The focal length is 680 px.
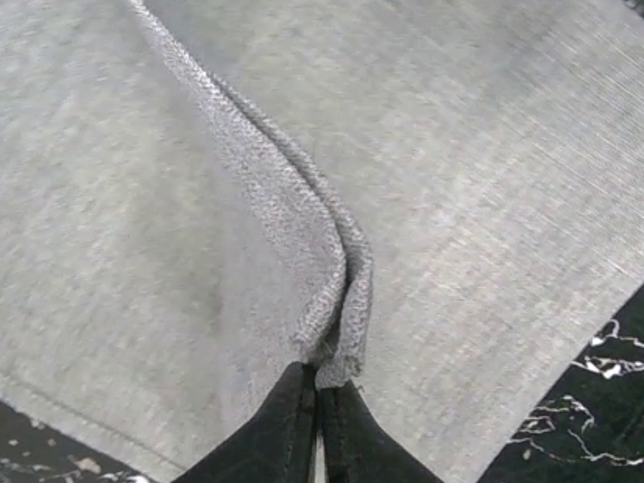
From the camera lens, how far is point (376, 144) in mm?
246

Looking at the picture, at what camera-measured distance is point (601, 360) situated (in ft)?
0.920

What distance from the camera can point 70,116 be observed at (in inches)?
9.27

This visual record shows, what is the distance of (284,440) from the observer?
0.316 feet

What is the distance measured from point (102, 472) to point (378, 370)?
0.122m

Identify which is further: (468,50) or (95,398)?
(95,398)

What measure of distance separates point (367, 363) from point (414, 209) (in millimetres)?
64

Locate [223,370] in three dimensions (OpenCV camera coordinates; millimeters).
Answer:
(-38, 50, 259)

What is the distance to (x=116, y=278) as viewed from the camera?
250 mm

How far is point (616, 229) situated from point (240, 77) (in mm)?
145

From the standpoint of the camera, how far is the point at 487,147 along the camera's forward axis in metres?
0.249

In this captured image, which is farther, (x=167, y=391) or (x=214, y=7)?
(x=167, y=391)

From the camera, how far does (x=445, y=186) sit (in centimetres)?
25.2

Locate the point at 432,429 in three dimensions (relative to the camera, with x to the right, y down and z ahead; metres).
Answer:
(0.044, 0.075, 0.265)

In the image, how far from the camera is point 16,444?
26.5 cm

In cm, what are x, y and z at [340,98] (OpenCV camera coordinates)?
(0.7, -4.9, 24.1)

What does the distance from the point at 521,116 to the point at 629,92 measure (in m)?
0.038

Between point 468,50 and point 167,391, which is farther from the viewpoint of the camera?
point 167,391

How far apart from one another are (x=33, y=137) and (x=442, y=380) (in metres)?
0.175

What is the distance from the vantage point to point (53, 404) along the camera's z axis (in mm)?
257

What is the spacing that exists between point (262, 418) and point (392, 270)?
0.156 metres
